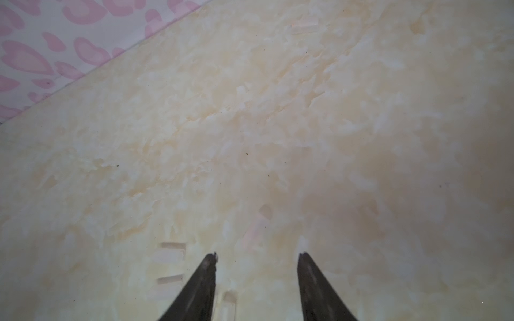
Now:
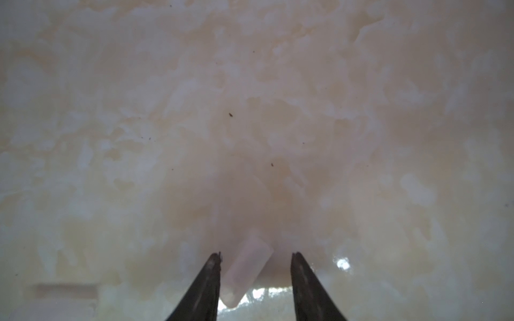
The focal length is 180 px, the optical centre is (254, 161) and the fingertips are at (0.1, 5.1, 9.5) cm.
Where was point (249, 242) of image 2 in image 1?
[257, 218]
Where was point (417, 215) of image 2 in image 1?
[365, 198]
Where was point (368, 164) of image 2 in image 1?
[325, 169]
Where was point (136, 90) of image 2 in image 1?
[206, 149]
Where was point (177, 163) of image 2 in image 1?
[222, 180]
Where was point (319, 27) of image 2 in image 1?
[289, 104]
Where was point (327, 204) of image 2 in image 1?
[301, 195]
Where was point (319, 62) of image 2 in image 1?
[290, 121]
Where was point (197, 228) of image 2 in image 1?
[231, 212]
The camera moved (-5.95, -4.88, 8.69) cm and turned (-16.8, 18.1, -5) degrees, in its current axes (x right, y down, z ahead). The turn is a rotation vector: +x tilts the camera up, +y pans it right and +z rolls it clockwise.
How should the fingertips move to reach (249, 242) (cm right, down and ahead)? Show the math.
Same point in image 1: (257, 218)
Lens distortion: small
Without the rotation = (257, 218) rotated by (16.8, -18.1, 5) degrees = (197, 162)
Parallax in y = 162 − 242 = -80 px
Pixels from centre = 162 − 161 = 1 px
Depth = (focal length × move down − pixels from centre × move ahead) / parallax = (180 × (-4.88) − 1 × 8.69) / (-80) = (-878.4 − 8.69) / (-80) = -887.09 / (-80) = 11.1 cm
Right of the camera ≈ -0.3 cm
Down from the camera ≈ 4.7 cm
Offset = (right, down, depth) − fingertips = (-0.3, 4.7, 11.1) − (0.1, 5.1, 9.5) = (-0.4, -0.4, 1.6) cm
Is that point where the fingertips would close? no
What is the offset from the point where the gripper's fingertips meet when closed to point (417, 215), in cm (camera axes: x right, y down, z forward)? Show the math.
Same point in image 1: (365, 198)
Lens distortion: small
Without the rotation = (365, 198) rotated by (16.8, -18.1, 5) degrees = (295, 149)
Parallax in x = 295 − 417 = -122 px
Pixels from centre = 295 − 254 = 41 px
Depth = (focal length × move right − pixels from centre × move ahead) / parallax = (180 × (-5.95) − 41 × 8.69) / (-122) = (-1071 − 356.29) / (-122) = -1427.29 / (-122) = 11.7 cm
Right of the camera ≈ 10.6 cm
Down from the camera ≈ 3.3 cm
Offset = (right, down, depth) − fingertips = (10.6, 3.3, 11.7) − (0.1, 5.1, 9.5) = (10.5, -1.8, 2.2) cm
Is that point where the fingertips would close? no
